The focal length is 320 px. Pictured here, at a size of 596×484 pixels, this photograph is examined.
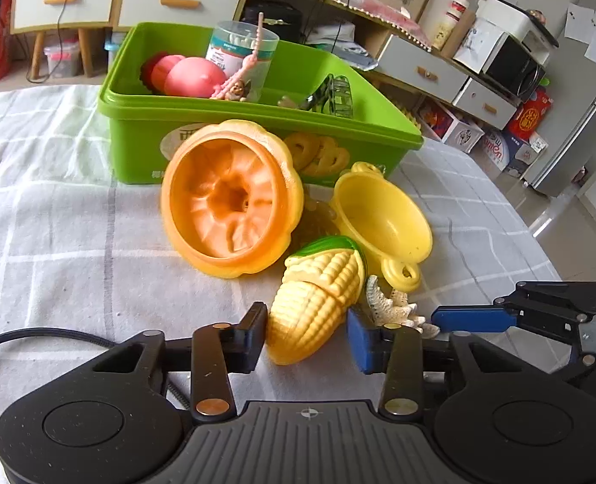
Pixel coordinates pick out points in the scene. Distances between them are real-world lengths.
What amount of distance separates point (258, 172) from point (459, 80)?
1.411 meters

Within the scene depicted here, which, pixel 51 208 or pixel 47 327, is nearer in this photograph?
pixel 47 327

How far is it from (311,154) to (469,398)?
0.197 meters

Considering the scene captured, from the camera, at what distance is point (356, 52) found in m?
0.979

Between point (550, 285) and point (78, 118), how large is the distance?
0.388 m

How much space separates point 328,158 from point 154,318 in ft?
0.542

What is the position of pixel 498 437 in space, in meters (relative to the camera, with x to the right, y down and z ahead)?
(0.038, 0.038, 0.044)

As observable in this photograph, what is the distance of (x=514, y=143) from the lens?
1489 millimetres

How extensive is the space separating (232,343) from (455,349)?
0.072m

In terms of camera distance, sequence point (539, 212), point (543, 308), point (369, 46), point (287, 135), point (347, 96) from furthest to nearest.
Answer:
point (539, 212) > point (369, 46) > point (347, 96) > point (287, 135) > point (543, 308)

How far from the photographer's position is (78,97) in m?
0.234

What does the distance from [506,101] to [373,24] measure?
857 millimetres

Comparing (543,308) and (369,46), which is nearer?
(543,308)

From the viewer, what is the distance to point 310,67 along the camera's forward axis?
1.184 feet

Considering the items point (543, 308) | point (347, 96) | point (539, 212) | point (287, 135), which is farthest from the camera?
point (539, 212)

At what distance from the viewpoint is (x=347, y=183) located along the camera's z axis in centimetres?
21.6

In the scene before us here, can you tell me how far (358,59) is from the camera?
39.19 inches

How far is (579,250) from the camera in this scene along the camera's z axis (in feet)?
4.973

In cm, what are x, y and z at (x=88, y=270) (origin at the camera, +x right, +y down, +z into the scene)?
(-11.3, 1.5, 14.5)

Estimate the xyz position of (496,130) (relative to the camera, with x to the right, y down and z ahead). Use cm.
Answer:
(115.2, -65.2, 152.9)

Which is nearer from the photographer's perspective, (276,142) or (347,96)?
(276,142)

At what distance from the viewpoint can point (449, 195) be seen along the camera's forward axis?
348 mm

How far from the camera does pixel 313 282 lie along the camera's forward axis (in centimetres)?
14.6
